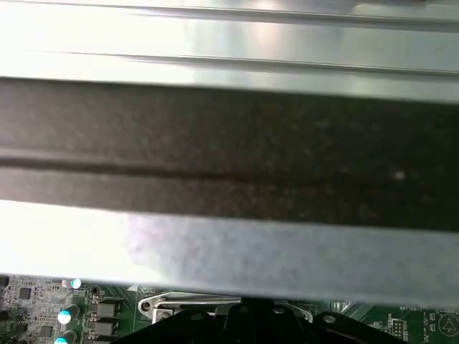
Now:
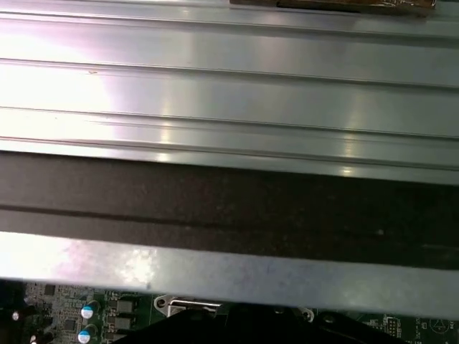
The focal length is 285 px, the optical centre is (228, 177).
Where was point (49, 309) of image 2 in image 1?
[24, 314]
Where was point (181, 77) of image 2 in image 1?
[170, 64]
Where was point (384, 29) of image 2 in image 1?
[384, 14]
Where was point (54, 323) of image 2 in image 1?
[30, 330]
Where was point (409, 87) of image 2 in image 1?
[411, 74]
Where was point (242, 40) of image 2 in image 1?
[233, 26]
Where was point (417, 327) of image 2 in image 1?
[424, 329]
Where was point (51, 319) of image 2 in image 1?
[26, 325]
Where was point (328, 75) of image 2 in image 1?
[325, 62]
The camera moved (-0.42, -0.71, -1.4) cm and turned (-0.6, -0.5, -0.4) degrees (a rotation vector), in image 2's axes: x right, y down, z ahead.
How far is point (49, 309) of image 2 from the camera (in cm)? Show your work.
In image 1: (24, 314)
Lens distortion: small
Without the rotation = (24, 314) rotated by (0.6, 0.5, 0.4) degrees = (28, 308)
Parallax in x = 28 − 49 = -21 px
Pixels from centre = 28 − 228 = -200 px
Depth = (focal length × move right − pixels from centre × move ahead) / parallax = (285 × (-0.42) − (-200) × (-1.4)) / (-21) = (-119.7 − 280) / (-21) = -399.7 / (-21) = 19.0 cm
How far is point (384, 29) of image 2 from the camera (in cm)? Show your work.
In image 1: (384, 14)
Lens distortion: small
Without the rotation = (384, 14) rotated by (0.6, 0.5, 0.4) degrees = (389, 10)
Parallax in y = 10 − 29 = -19 px
Pixels from centre = 10 − 177 = -167 px
Depth = (focal length × move down − pixels from centre × move ahead) / parallax = (285 × (-0.71) − (-167) × (-1.4)) / (-19) = (-202.35 − 233.8) / (-19) = -436.15 / (-19) = 23.0 cm
